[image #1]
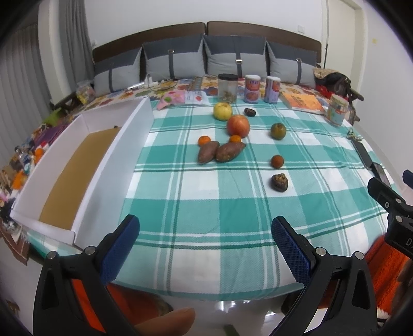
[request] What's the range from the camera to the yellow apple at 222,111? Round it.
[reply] The depth is 49 centimeters.
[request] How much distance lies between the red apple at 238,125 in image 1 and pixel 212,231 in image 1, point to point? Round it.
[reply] Close to 28 centimeters.
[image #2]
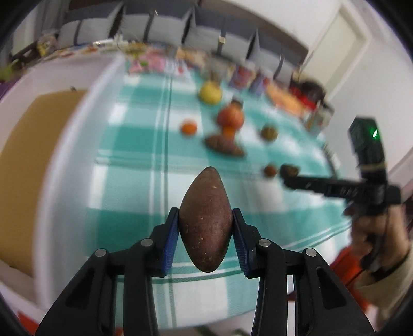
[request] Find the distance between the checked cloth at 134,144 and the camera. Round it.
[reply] About 27 centimeters.
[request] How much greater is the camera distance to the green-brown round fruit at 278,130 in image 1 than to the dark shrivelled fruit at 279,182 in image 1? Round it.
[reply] 11 centimeters, approximately.
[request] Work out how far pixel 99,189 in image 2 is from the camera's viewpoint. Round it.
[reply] It's about 20 centimeters away.
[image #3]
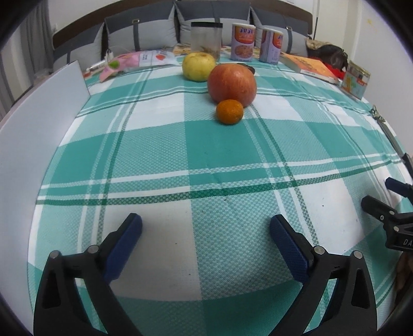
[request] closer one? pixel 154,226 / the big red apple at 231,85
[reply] Looks like pixel 154,226.
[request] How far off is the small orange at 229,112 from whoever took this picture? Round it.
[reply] That's 16 centimeters.
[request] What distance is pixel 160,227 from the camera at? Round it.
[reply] 11 centimeters.
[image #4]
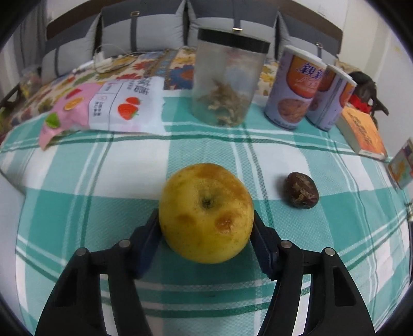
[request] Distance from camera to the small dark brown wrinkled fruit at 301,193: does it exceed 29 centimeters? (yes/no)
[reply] no
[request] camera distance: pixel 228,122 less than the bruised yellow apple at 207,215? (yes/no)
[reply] no
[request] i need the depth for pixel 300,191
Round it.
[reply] Approximately 13 centimeters.
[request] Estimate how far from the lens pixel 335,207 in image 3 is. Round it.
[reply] Estimated at 11 centimeters.
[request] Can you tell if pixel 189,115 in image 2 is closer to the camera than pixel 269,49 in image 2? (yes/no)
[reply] yes
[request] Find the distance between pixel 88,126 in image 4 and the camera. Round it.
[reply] Roughly 16 centimeters from the viewpoint.
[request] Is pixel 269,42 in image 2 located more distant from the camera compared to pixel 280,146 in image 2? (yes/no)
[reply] yes
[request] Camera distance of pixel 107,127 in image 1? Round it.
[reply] Maybe 53 centimeters.
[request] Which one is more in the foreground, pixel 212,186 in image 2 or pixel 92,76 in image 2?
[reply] That would be pixel 212,186 in image 2.
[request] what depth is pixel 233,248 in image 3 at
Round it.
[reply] Roughly 10 centimeters from the viewpoint.
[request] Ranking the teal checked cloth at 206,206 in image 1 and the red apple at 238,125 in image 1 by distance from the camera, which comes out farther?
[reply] The red apple is the farther one.
